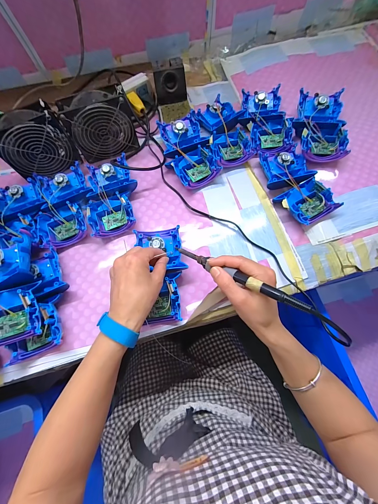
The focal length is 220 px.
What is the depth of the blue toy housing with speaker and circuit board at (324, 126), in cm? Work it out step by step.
Edge pixels: (318, 93), (318, 163)
Real span across the line of sight ≈ 14.1 cm
Span in the image = 163 − 93 = 70 px
Depth = focal length × real span / span in the image = 220 × 14.1 / 70 = 44.3 cm
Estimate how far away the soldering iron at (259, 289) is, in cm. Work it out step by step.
Edge pixels: (180, 248), (352, 342)
Real span across the line of sight ≈ 25.5 cm
Span in the image = √((352 − 180)² + (342 − 248)²) = 196 px
Depth = focal length × real span / span in the image = 220 × 25.5 / 196 = 28.6 cm
